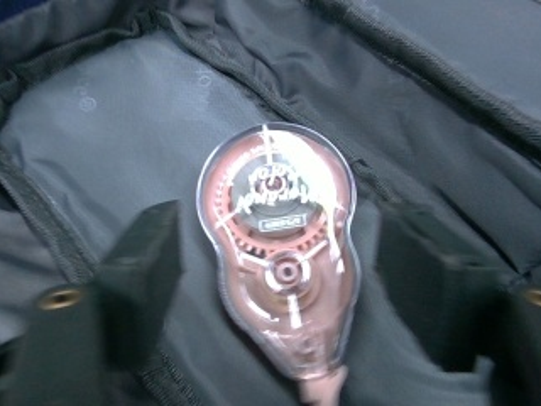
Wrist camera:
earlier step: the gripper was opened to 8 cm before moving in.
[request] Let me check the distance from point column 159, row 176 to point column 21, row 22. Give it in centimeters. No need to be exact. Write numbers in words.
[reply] eight centimetres
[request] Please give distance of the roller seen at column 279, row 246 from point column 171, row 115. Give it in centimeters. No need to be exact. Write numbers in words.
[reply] seven centimetres
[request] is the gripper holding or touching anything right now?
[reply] it doesn't look like it's holding anything, since its jaws are open.
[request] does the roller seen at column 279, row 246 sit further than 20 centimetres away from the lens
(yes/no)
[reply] no
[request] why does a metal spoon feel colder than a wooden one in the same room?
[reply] metal conducts heat away from your hand faster than wood does.
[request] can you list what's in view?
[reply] pink correction tape dispenser, dark fabric bag, gripper jaws
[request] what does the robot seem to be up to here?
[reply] probably reaching for an item to pick up
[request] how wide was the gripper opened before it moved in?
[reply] it was opened to 8 cm.
